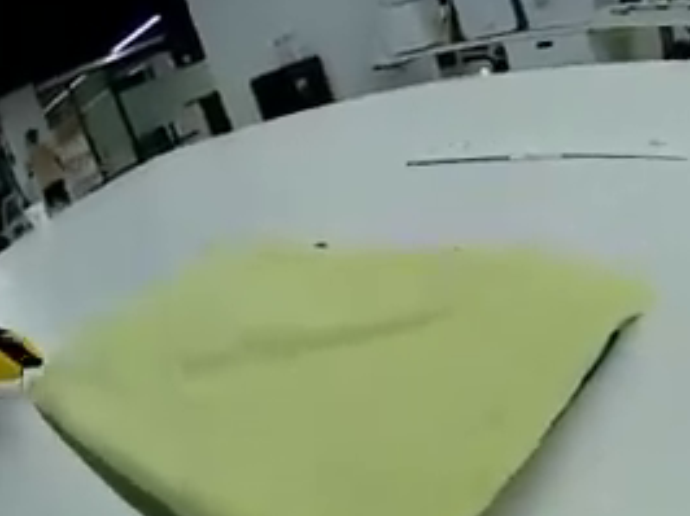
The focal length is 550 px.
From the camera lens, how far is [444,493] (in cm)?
15.5

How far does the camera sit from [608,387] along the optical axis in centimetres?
18.7

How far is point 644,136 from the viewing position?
45.6cm

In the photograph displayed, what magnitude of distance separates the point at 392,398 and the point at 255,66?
3.143m

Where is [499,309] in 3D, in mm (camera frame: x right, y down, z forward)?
(72, 23, 248)

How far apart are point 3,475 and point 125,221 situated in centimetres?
65.5

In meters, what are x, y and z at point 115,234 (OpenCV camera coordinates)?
(-0.359, -0.047, 0.808)

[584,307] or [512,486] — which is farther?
[584,307]

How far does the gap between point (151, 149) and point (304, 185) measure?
5295 mm

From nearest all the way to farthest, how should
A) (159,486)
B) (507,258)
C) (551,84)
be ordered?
(159,486) < (507,258) < (551,84)

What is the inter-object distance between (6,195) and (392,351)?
20.263ft

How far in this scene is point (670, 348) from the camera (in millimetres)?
193

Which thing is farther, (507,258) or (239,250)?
(239,250)

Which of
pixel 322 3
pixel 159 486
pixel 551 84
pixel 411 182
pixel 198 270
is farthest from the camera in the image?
pixel 322 3

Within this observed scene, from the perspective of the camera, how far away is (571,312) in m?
0.229

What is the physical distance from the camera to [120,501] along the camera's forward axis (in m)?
0.218

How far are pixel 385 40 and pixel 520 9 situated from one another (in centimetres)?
72.6

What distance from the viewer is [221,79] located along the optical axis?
324.0 centimetres

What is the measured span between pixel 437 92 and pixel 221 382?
0.901 m

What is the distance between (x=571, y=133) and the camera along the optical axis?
516mm

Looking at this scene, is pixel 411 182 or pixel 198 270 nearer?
pixel 198 270

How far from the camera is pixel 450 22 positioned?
2481 mm

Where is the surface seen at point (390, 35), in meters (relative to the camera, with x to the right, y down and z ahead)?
(0.210, -1.146, 2.621)
